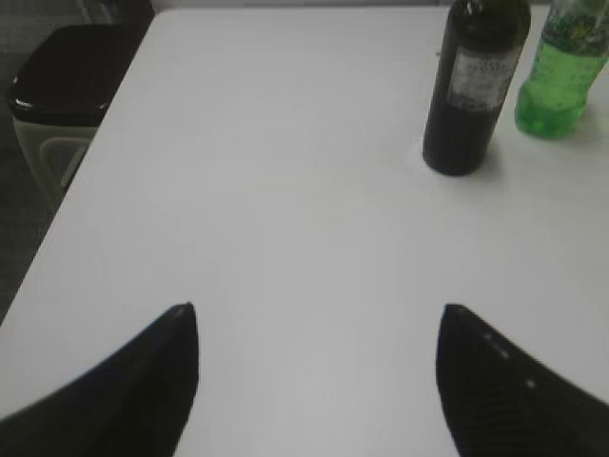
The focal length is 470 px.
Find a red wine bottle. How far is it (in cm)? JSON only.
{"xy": [487, 30], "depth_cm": 33.9}
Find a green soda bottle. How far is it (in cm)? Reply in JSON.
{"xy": [574, 43], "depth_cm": 38.9}
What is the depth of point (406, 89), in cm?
52.3
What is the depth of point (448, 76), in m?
0.37
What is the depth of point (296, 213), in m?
0.42
